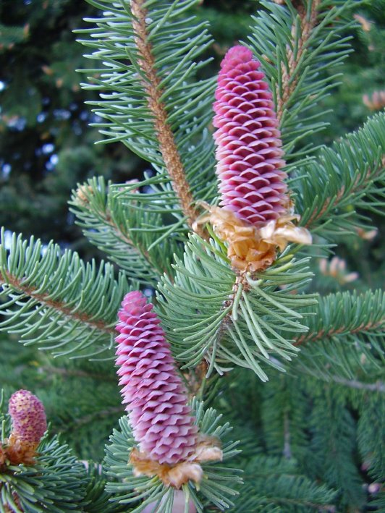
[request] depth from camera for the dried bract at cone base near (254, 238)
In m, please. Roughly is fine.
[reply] 0.18 metres.
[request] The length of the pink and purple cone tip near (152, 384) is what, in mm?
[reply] 44 millimetres.
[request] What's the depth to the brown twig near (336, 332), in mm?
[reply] 248 millimetres.
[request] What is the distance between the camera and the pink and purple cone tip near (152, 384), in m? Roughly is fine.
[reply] 0.19 metres.
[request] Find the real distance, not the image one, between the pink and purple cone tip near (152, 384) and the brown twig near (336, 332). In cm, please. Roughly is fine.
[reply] 8 centimetres.
